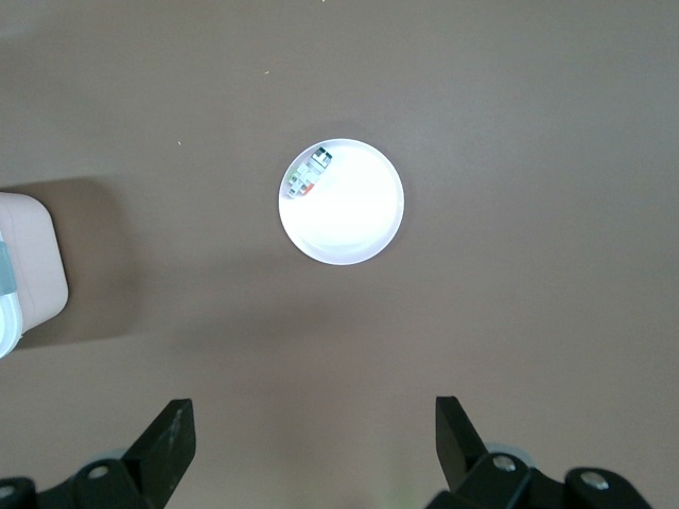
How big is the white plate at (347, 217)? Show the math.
Actual span ≈ 18.5 cm
Opposite edges: (341, 139), (341, 264)
Apparent span = 264 − 139 = 125 px
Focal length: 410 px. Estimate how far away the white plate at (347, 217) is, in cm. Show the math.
Distance from the camera = focal length × actual span ÷ apparent span = 410 × 18.5 ÷ 125 = 60.7 cm
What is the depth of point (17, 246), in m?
0.534
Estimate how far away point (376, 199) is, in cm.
61.3
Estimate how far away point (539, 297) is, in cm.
63.4
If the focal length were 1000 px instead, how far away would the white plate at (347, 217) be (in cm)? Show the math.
Distance from the camera = focal length × actual span ÷ apparent span = 1000 × 18.5 ÷ 125 = 148.0 cm
